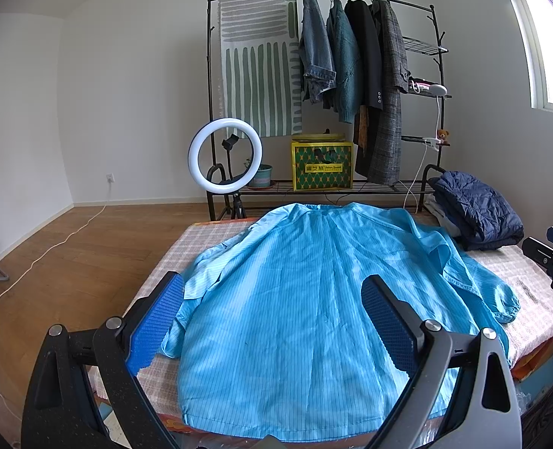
At what distance from the camera does the spot at pixel <281, 307> appear, in inches? Round it. Reply in plain English.
The spot at pixel <281, 307> sits 17 inches from the camera.
which of the spot at pixel <218, 85> and the spot at pixel <272, 350> does the camera see from farther away
Reply in plain English.
Looking at the spot at pixel <218, 85> and the spot at pixel <272, 350>, the one further back is the spot at pixel <218, 85>.
Please report the distance between the lens and the spot at pixel <133, 178>. Measure in inches. Round it. Reply in plain English.
Measured from the camera, the spot at pixel <133, 178> is 73 inches away.
Estimate the camera's range to the spot at pixel <449, 307>. Measure in inches. Round it. Reply in plain English.
The spot at pixel <449, 307> appears at a camera distance of 14 inches.
